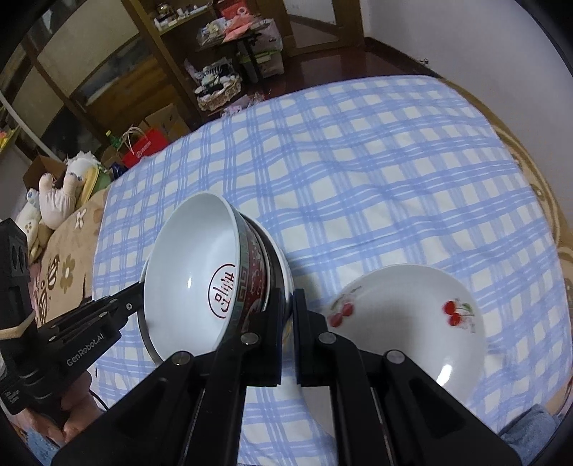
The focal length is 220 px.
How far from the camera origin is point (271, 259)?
131mm

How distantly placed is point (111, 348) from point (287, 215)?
377 millimetres

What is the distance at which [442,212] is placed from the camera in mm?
219

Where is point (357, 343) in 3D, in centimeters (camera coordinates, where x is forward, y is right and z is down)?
(19.3, 7.1, 10.4)

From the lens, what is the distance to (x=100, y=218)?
411 mm

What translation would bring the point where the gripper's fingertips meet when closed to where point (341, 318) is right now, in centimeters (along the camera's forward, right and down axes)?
(6.7, 5.2, 4.0)

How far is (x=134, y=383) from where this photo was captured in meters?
0.23

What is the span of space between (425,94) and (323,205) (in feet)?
1.11

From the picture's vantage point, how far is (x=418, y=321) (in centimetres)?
18.3

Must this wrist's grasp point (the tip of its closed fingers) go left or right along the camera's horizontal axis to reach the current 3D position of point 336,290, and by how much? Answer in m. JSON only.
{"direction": "right", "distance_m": 0.052}

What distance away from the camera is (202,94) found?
100.2 centimetres

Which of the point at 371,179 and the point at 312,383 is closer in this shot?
the point at 312,383

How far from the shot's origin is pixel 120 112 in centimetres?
97.0

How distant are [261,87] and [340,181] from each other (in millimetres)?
1253

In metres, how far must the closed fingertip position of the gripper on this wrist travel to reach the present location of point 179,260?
0.10

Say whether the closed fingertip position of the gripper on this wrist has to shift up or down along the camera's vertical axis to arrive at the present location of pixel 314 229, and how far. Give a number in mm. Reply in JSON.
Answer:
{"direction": "up", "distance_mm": 46}

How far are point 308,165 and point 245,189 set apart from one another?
0.311ft

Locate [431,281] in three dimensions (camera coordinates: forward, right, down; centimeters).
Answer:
(18.0, 14.3, 4.3)

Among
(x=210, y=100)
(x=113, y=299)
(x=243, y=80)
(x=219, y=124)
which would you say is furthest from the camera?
(x=243, y=80)

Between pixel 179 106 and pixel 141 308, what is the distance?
54.61 inches

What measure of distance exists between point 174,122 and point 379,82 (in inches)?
41.89

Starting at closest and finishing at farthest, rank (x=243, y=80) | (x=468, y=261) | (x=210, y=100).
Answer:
(x=468, y=261)
(x=210, y=100)
(x=243, y=80)

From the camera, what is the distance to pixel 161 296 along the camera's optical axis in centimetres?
15.3

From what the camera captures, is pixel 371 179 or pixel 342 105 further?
pixel 342 105

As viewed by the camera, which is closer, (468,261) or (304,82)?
(468,261)

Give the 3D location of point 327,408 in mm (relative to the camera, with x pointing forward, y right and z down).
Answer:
(163, 40, 163)

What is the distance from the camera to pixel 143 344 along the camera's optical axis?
25.4 centimetres
